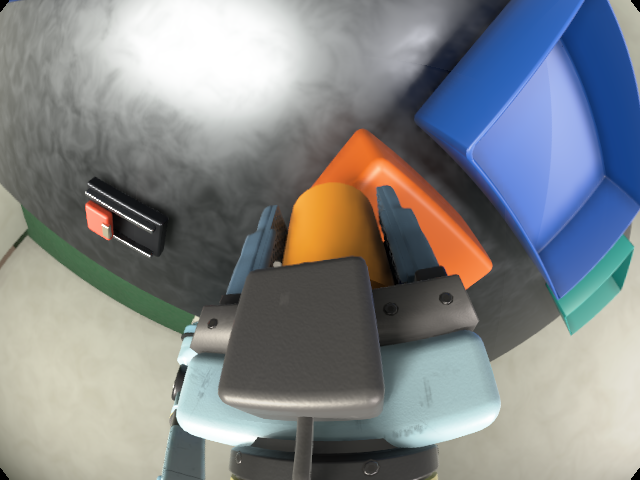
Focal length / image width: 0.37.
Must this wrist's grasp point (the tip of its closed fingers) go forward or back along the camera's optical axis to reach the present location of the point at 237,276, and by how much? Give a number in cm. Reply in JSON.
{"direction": "back", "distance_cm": 5.1}

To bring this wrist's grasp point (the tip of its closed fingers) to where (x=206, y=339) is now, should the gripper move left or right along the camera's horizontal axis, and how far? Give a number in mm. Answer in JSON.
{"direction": "left", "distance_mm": 46}

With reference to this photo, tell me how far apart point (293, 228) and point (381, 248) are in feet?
0.164

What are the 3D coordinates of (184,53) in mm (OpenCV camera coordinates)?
(-163, -225, 188)

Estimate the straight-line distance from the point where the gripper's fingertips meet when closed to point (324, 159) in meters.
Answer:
0.154

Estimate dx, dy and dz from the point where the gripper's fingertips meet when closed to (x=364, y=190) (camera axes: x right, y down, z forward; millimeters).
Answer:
(29, -21, 25)

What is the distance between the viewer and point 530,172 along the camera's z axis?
0.874ft

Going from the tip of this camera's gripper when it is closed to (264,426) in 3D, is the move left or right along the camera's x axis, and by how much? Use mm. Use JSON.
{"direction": "left", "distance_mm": 21}

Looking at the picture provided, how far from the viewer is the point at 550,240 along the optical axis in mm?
353

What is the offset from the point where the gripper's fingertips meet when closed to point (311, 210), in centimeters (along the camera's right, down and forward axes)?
(-1.2, 0.2, -2.5)

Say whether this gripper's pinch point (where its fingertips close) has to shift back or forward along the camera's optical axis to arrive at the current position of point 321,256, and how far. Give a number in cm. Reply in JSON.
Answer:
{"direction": "back", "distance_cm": 5.6}

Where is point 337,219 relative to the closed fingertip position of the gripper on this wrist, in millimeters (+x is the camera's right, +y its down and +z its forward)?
(2, 8, -37)

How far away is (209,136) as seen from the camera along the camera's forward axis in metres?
0.263

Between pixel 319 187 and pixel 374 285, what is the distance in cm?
8.0

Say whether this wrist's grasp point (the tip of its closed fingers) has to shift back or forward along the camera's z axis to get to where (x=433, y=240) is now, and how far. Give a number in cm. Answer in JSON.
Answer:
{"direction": "forward", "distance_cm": 5.6}

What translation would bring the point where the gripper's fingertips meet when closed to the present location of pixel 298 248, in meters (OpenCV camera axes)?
(-0.017, 0.022, -0.044)

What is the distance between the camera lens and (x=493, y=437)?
1.463m

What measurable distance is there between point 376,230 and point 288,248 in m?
0.050

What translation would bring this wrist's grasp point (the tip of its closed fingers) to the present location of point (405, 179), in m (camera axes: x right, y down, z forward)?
(0.062, -0.031, 0.021)

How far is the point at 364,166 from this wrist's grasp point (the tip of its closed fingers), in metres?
0.056
